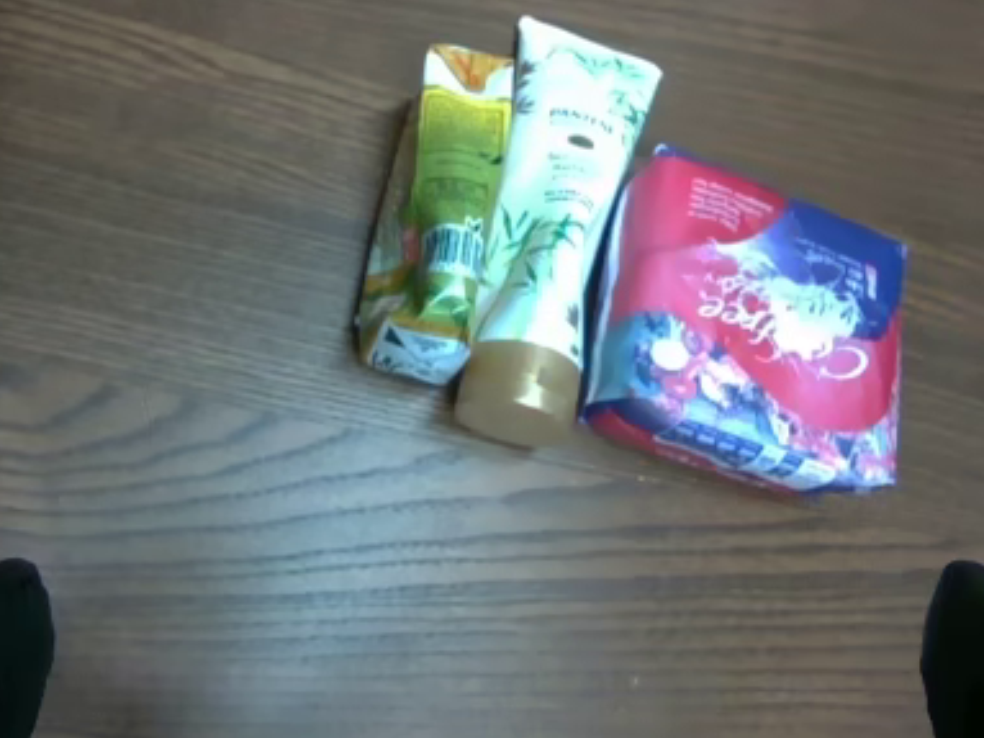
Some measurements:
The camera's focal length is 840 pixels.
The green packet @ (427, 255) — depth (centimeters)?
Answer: ~31.2 centimeters
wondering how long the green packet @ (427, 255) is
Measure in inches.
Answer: ~5.5 inches
